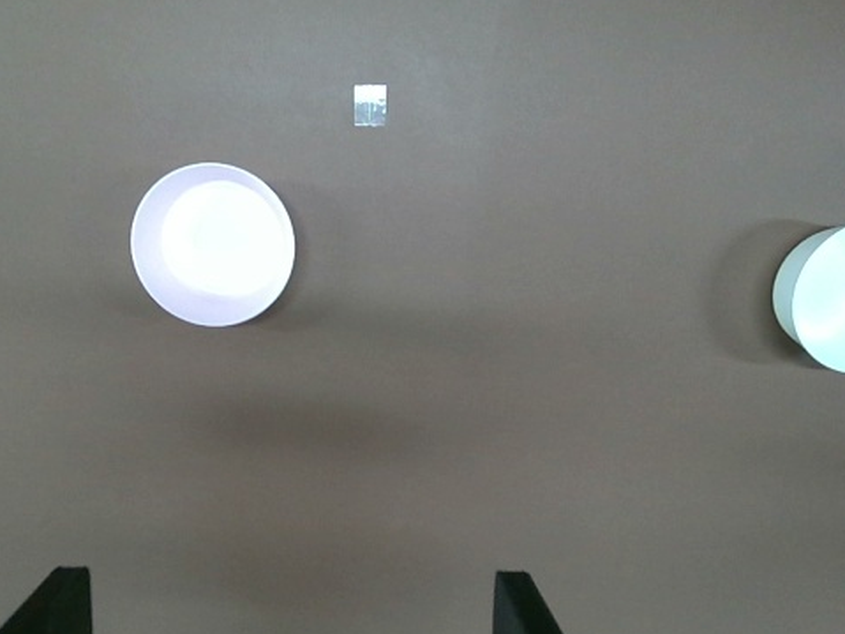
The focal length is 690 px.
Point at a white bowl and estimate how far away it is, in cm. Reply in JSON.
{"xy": [210, 233], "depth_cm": 53.8}
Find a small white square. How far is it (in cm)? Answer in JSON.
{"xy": [371, 98], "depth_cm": 51.8}
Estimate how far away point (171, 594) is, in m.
0.612
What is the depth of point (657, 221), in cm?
54.0
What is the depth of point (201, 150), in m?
0.527
